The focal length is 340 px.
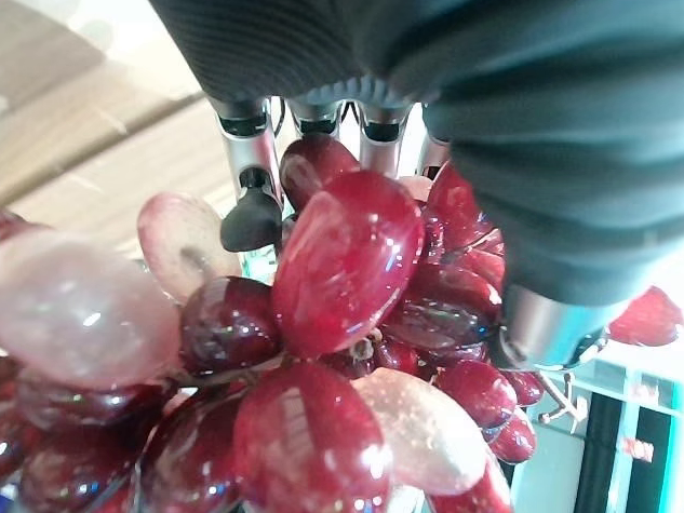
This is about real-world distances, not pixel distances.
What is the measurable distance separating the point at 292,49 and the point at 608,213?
5.7 cm

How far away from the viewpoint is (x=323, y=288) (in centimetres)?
7.0

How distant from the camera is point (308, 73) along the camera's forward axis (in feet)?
0.22

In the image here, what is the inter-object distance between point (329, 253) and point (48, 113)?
0.24 m

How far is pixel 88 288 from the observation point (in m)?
0.07

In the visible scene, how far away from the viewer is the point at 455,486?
7.0cm

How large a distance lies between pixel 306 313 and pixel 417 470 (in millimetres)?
40

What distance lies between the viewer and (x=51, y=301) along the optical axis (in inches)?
2.67

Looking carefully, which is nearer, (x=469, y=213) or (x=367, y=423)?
(x=367, y=423)

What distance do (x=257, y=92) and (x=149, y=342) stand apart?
61 millimetres

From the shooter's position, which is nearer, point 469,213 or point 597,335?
point 597,335

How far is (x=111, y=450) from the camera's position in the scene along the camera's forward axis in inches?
2.81

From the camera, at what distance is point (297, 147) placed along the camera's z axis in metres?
0.12

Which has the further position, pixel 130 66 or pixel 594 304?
pixel 130 66

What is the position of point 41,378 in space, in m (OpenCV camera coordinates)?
(-0.062, 0.025, 0.070)

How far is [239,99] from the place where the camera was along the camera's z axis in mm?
85

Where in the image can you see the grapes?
(343,310)

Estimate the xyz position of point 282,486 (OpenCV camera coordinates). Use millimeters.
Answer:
(-11, 42, 60)
